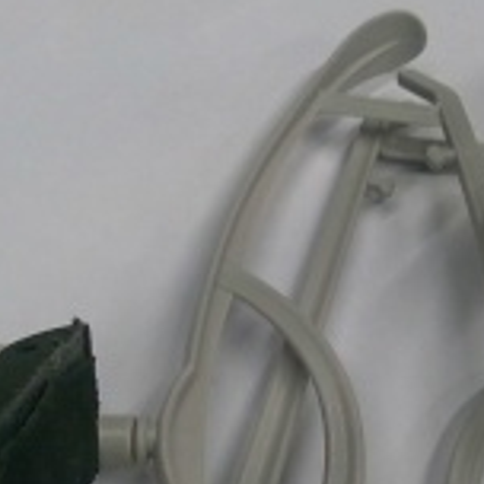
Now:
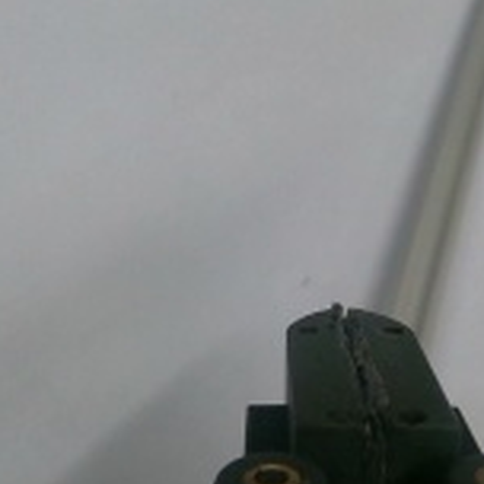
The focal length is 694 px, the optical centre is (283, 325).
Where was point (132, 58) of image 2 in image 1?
[57, 195]
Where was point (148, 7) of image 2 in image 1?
[72, 153]
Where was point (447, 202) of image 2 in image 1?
[314, 316]
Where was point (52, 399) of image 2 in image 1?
out of view
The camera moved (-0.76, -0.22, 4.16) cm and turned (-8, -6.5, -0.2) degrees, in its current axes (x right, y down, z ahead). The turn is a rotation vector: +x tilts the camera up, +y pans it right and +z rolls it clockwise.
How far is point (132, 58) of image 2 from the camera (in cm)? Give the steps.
In image 1: (57, 195)
Lens distortion: small
Without the rotation = (57, 195) rotated by (8, 6.5, 0.2) degrees = (136, 96)
Disparity in y = 96 - 58 = 38 px
Pixels from centre = 96 - 325 = -229 px
Depth = (focal length × move down - pixels from centre × move ahead) / disparity = (694 × (-0.22) - (-229) × 4.16) / 38 = (-152.68 - (-952.64)) / 38 = 799.96 / 38 = 21.1 cm
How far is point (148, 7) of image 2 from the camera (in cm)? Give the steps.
In image 1: (72, 153)
Lens distortion: small
Without the rotation = (72, 153) rotated by (8, 6.5, 0.2) degrees = (149, 52)
Disparity in y = 52 - 7 = 45 px
Pixels from centre = 52 - 325 = -273 px
Depth = (focal length × move down - pixels from centre × move ahead) / disparity = (694 × (-0.22) - (-273) × 4.16) / 45 = (-152.68 - (-1135.68)) / 45 = 983 / 45 = 21.8 cm
